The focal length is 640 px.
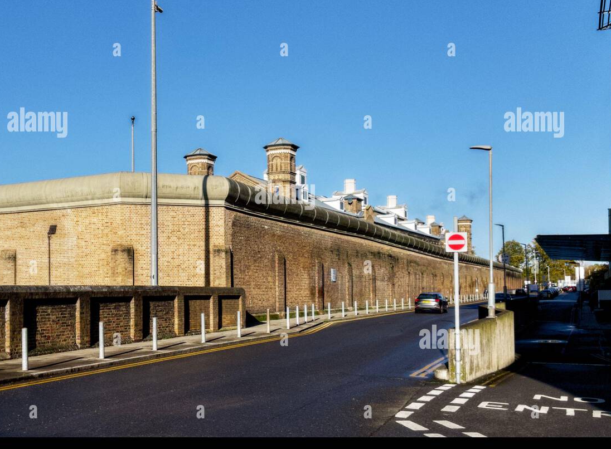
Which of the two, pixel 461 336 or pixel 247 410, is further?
pixel 461 336

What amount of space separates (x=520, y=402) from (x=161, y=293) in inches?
570

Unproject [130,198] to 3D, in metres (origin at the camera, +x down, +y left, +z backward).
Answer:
(-1.26, 8.48, -30.99)

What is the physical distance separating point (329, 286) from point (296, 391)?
34619mm

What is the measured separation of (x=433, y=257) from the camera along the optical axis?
257 feet

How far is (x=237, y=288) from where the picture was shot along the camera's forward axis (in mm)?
28090

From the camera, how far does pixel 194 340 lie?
22019mm

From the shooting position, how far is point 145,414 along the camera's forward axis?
948 centimetres

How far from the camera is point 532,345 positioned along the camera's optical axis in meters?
23.8

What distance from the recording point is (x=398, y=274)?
63.2 m

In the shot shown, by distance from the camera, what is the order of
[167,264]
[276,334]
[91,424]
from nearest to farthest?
1. [91,424]
2. [276,334]
3. [167,264]

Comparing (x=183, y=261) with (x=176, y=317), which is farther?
(x=183, y=261)

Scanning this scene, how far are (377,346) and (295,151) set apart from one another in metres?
39.9

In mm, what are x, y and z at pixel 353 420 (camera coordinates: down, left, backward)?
(2813, -688, -9260)

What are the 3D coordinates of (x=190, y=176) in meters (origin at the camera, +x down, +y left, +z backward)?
(-2.39, 5.77, -32.07)

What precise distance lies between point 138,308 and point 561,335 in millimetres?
18416

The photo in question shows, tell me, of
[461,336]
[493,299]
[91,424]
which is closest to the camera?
[91,424]

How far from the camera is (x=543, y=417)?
9831 mm

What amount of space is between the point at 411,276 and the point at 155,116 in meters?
47.6

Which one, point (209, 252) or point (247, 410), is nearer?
point (247, 410)

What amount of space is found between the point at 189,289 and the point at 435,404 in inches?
594

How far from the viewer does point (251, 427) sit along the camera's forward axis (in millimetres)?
8659

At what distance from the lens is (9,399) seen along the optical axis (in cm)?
1096
